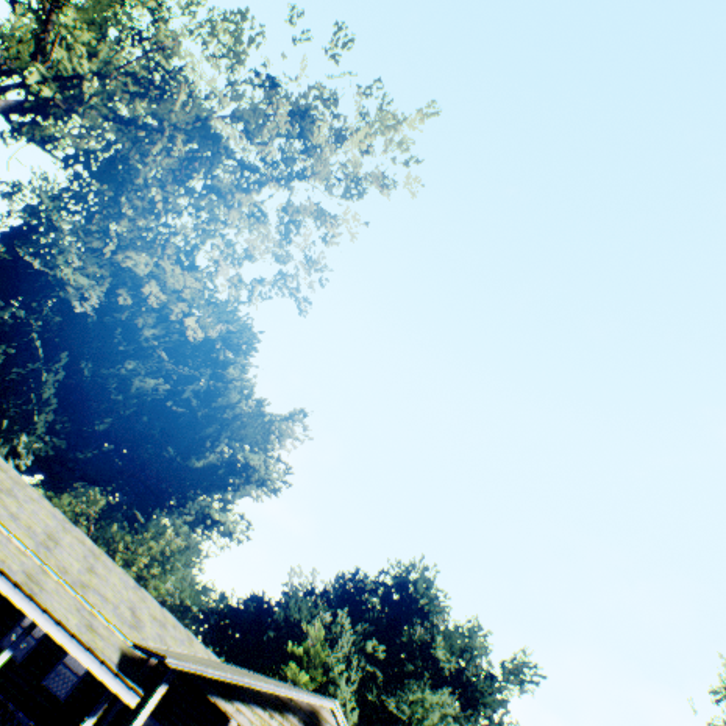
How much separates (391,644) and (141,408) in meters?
33.6

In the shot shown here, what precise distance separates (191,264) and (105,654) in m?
40.4

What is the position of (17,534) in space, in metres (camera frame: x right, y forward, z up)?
(-12.06, 16.68, -5.97)

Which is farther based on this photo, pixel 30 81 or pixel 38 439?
pixel 38 439

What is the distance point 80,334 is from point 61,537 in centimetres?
3130

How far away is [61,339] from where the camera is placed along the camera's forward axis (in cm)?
4332

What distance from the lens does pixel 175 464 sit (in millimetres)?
45224

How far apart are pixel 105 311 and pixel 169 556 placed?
44.3m

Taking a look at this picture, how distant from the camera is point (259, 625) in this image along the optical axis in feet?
170

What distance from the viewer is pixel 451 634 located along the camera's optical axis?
2194 inches

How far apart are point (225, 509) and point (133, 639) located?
32327 mm

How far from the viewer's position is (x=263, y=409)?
169ft

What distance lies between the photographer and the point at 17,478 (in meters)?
21.6

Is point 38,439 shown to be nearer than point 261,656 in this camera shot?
Yes

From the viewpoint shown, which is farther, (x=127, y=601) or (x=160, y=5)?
(x=127, y=601)

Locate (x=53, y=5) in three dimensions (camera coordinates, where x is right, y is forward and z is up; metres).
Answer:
(-9.65, 14.41, 11.12)

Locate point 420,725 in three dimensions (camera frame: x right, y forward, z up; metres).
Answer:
(4.35, 41.52, -28.88)

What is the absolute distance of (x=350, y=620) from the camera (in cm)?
5020

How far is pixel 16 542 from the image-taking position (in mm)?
16579

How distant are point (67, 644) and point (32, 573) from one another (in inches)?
120

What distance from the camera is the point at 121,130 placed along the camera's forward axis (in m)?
11.9

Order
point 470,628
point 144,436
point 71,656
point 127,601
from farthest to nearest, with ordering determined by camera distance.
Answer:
point 470,628 → point 144,436 → point 71,656 → point 127,601

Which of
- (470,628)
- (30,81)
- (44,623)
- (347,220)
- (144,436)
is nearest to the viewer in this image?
(30,81)
